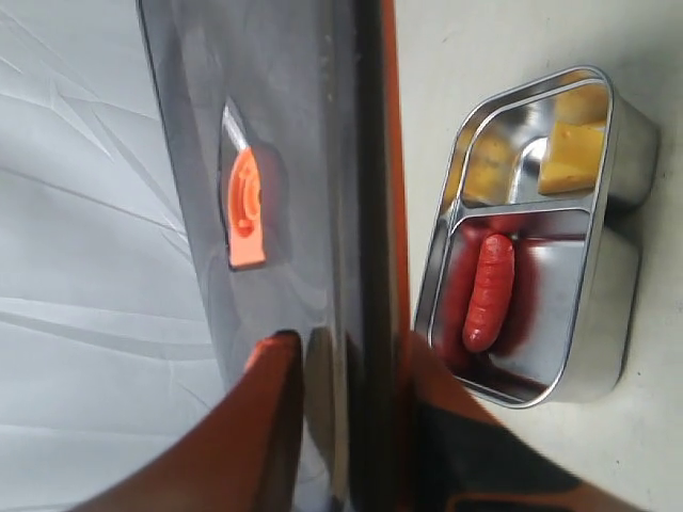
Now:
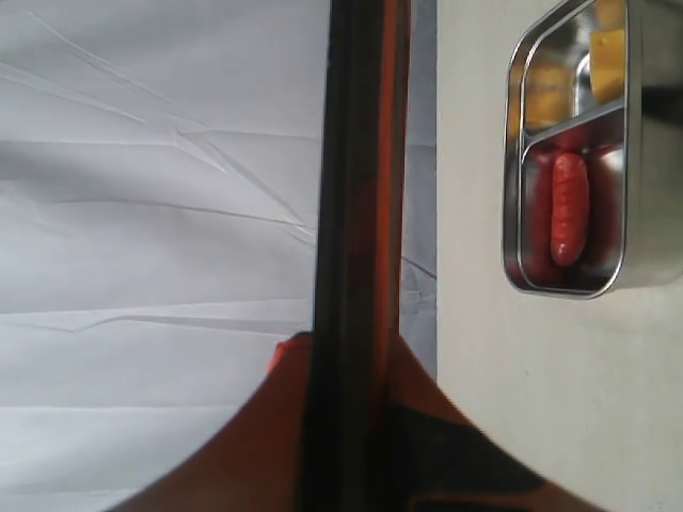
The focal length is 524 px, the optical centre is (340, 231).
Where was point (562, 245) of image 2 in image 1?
[477, 331]
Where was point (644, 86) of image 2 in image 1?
[608, 194]
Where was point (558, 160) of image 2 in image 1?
[488, 240]
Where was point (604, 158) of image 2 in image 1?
[533, 250]
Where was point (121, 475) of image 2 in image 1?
out of view
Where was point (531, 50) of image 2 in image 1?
[485, 120]
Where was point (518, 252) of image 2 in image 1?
[430, 325]
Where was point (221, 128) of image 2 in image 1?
[115, 103]
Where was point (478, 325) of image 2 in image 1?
hidden
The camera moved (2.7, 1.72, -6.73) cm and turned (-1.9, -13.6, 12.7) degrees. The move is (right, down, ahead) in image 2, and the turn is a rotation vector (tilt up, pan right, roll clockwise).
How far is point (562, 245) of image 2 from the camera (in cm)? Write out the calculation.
Same point in image 1: (477, 331)
Lens distortion: small
With the camera's turn undone = (477, 331) rotated by (1.9, 13.6, -12.7) degrees = (639, 272)
Disparity in x = 639 - 562 = 77 px
Pixels from centre = 639 - 340 = 299 px
Depth = (focal length × move right - pixels from centre × move ahead) / disparity = (524 × 2.7 - 299 × (-6.73)) / 77 = (1414.8 - (-2012.27)) / 77 = 3427.07 / 77 = 44.5 cm
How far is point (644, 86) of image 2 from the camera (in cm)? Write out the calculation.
Same point in image 1: (608, 194)
Lens distortion: small
With the camera's turn undone = (608, 194) rotated by (1.9, 13.6, -12.7) degrees = (771, 85)
Disparity in x = 771 - 644 = 127 px
Pixels from centre = 771 - 340 = 431 px
Depth = (focal length × move right - pixels from centre × move ahead) / disparity = (524 × 2.7 - 431 × (-6.73)) / 127 = (1414.8 - (-2900.63)) / 127 = 4315.43 / 127 = 34.0 cm
